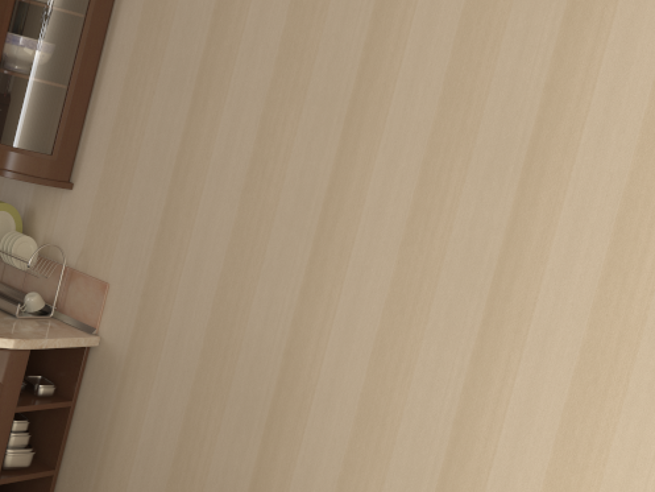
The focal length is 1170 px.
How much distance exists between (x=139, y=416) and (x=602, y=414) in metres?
1.65

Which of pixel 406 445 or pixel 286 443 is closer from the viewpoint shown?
pixel 406 445

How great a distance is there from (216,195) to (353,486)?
3.44 ft

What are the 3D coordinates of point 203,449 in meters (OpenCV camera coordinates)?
(-0.41, 0.66, 3.90)

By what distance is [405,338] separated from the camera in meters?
3.51

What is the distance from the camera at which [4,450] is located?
393cm

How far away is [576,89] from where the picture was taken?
3.24 m

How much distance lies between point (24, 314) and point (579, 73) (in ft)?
6.97

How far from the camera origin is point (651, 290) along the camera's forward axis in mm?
3112

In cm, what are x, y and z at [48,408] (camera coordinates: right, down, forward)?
(-96, 55, 408)

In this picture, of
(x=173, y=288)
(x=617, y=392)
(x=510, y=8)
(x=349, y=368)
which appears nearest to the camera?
(x=617, y=392)

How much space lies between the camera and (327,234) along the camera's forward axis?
3.67m

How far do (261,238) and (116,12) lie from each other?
1.05m

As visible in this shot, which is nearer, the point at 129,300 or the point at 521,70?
the point at 521,70

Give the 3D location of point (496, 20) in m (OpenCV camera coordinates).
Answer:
(0.49, -0.66, 3.38)

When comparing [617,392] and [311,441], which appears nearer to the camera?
[617,392]

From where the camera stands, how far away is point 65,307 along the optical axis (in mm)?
4246

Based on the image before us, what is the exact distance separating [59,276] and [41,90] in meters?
0.68

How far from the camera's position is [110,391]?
13.5 feet

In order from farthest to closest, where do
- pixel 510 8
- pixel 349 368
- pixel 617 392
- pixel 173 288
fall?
pixel 173 288, pixel 349 368, pixel 510 8, pixel 617 392

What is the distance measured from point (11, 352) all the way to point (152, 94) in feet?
3.27

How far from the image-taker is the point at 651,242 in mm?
3115

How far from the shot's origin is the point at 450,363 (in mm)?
3426
